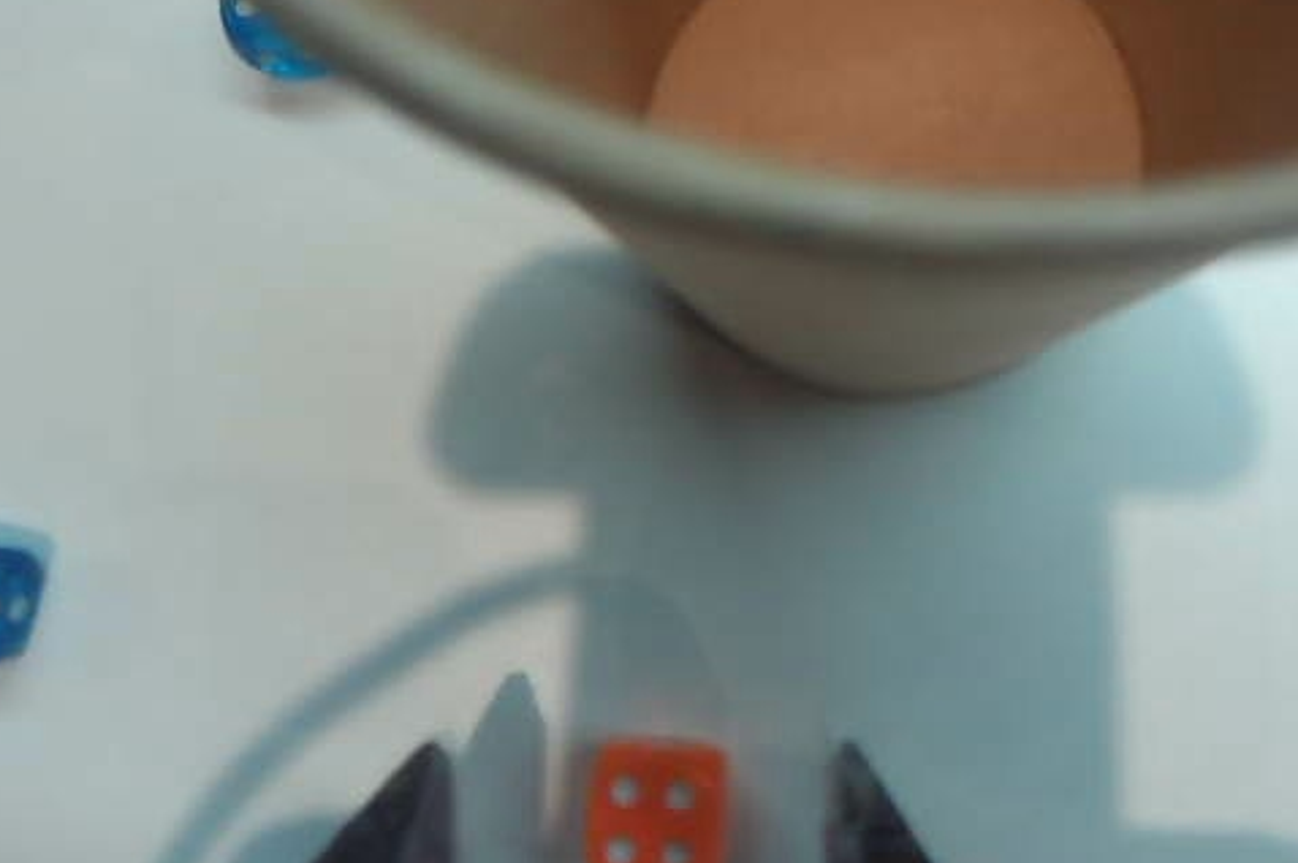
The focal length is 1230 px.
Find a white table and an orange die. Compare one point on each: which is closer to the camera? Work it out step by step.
White table: at (90, 321), depth ≈ 13.5 cm
Orange die: at (658, 815), depth ≈ 10.7 cm
Compare the depths: 10.7 < 13.5
Closer to the camera: orange die
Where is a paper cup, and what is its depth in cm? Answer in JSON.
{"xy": [875, 199], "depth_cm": 3.7}
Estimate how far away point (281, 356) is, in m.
0.133
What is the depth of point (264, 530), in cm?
12.8
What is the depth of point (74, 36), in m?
0.144
